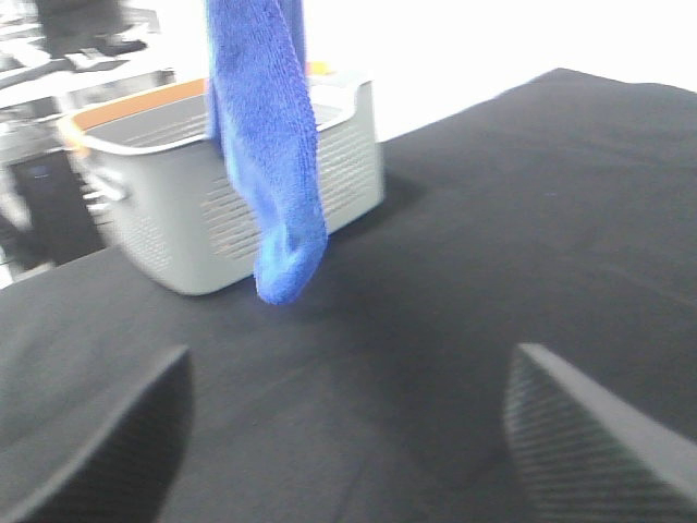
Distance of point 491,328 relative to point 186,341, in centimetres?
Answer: roughly 26.9cm
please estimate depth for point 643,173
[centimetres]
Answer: roughly 60.5cm
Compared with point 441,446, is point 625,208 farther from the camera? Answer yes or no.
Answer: yes
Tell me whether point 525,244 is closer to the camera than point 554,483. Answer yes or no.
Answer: no
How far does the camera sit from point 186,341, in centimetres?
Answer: roughly 49.2cm
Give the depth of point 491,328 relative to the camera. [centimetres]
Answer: roughly 46.3cm
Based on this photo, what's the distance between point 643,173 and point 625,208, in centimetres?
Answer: roughly 7.0cm
